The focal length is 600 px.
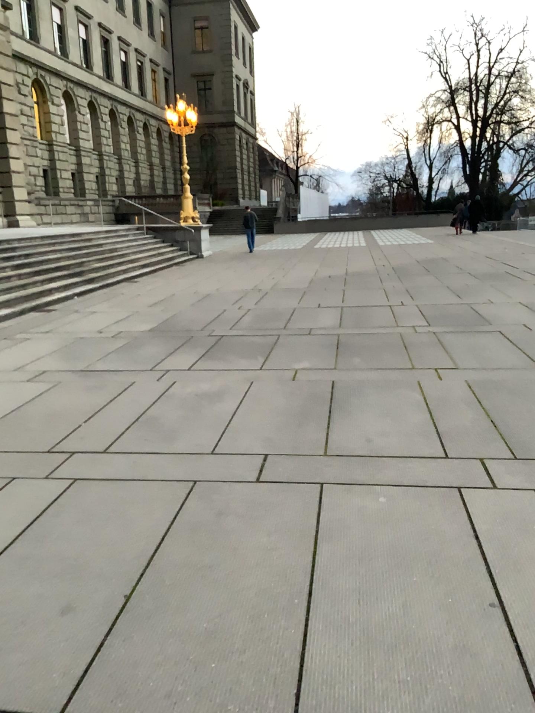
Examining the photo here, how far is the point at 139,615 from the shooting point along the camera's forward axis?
233 cm

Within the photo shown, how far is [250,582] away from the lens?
2508mm

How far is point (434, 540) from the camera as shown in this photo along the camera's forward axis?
109 inches

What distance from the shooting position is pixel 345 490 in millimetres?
3301

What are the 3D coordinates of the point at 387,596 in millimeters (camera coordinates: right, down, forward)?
(483, 988, 2375)

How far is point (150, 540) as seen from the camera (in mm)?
2873

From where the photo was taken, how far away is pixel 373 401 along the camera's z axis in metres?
4.79

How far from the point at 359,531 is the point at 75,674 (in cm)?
139

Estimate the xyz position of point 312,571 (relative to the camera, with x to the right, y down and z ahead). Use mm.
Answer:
(197, 958, 2562)

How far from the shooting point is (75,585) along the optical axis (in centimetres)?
255

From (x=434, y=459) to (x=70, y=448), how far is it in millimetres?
2413

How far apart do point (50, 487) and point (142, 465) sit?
1.82 feet

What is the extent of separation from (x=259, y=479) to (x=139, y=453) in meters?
0.91

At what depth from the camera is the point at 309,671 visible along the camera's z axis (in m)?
2.02

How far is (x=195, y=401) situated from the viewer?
498 cm

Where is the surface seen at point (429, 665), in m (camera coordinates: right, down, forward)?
(0.55, 1.07, 2.01)

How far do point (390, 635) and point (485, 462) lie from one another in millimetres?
1672
